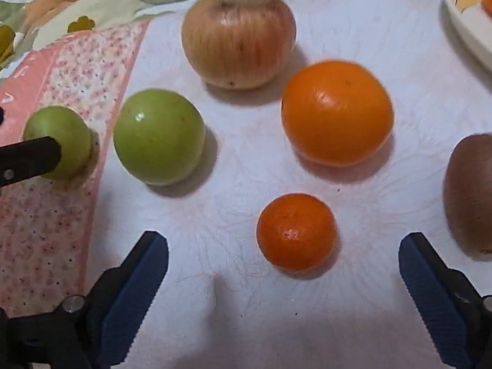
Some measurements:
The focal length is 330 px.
Which way across the photo must the white oval bowl at 481,39 be dragged so that it reaches the small mandarin at 296,232? Answer right or left.
Options: left | right
left
To place the kiwi at 489,193 at the small mandarin at 296,232, which direction across the image would it travel, left or right?
Options: right | left
left
If the white oval bowl at 481,39 were slid to the kiwi at 489,193, which way would it move in the image, down or up?
Options: up | down
down
The small mandarin at 296,232 narrower than 80 millimetres?
Options: No | Yes
Yes
Where is the white oval bowl at 481,39 vertically in the frame compared to the small mandarin at 296,232, up or down?
Options: down | up
up
